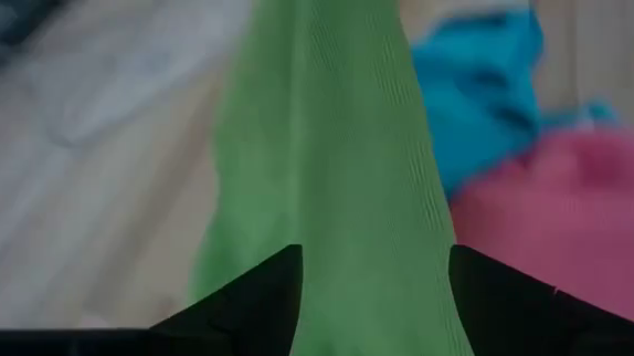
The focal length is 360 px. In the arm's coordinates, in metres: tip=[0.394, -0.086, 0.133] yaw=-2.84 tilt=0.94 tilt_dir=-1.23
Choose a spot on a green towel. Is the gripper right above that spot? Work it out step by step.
Green towel: at (377, 318)
Where the gripper would land: (377, 343)
Gap right in the image ≈ 0.000 m
Gap up in the image ≈ 0.013 m
Image right, in the arm's axes = (cos(yaw), sin(yaw)) = (cos(-2.84), sin(-2.84)) = (-0.955, -0.297)
Image up, in the arm's axes = (-sin(yaw), cos(yaw)) = (0.297, -0.955)
Move = gap right × image right + gap up × image up = 0.000 × (-0.955, -0.297) + 0.013 × (0.297, -0.955) = (0.004, -0.012) m
Target = tip + move = (0.394, -0.086) + (0.004, -0.012) = (0.398, -0.098) m
Length of the move = √(0.004² + (-0.012)²) = 0.013 m
Lined up (within 0.02 m)? 0.013 < 0.02, so yes
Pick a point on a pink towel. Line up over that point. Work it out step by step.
Pink towel: at (573, 215)
Where the gripper would land: (377, 343)
Gap right in the image ≈ 0.091 m
Gap up in the image ≈ 0.042 m
Image right, in the arm's axes = (cos(yaw), sin(yaw)) = (cos(-2.84), sin(-2.84)) = (-0.955, -0.297)
Image up, in the arm's axes = (-sin(yaw), cos(yaw)) = (0.297, -0.955)
Move = gap right × image right + gap up × image up = 0.091 × (-0.955, -0.297) + 0.042 × (0.297, -0.955) = (-0.074, -0.067) m
Target = tip + move = (0.394, -0.086) + (-0.074, -0.067) = (0.320, -0.153) m
Length of the move = √((-0.074)² + (-0.067)²) = 0.100 m
Lined up to begin with (within 0.02 m)? 0.100 ≥ 0.02, so no
